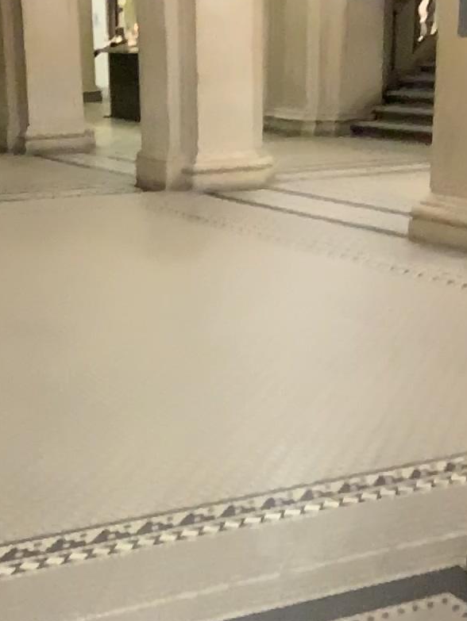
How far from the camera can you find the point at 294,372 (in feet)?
15.7

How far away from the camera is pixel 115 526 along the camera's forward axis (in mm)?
3316

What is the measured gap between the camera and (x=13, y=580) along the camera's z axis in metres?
2.98

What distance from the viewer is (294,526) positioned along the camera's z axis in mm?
3307

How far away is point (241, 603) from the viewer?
9.38 feet
